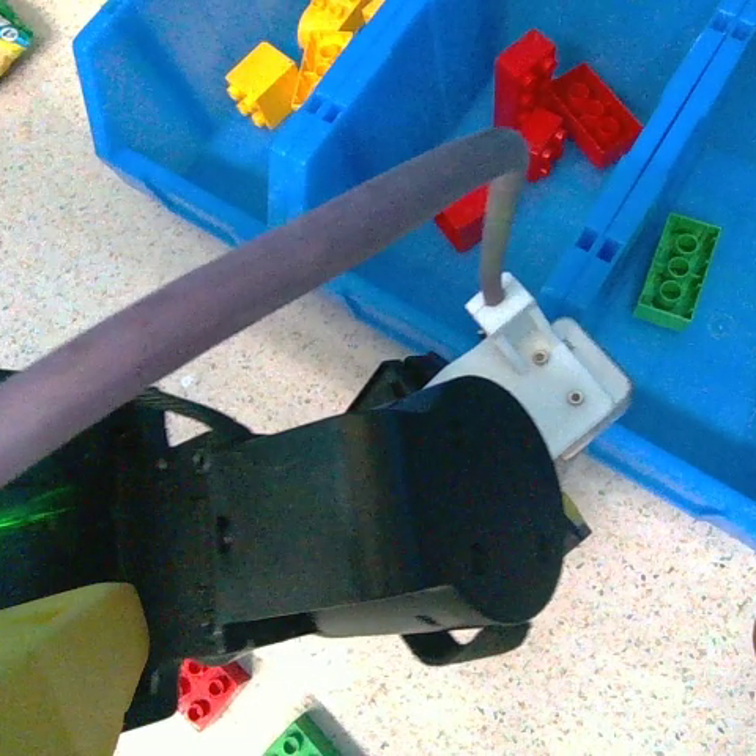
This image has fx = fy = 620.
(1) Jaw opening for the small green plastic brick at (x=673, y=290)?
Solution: 3.1 centimeters
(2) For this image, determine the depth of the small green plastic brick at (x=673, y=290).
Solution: 35.6 centimeters
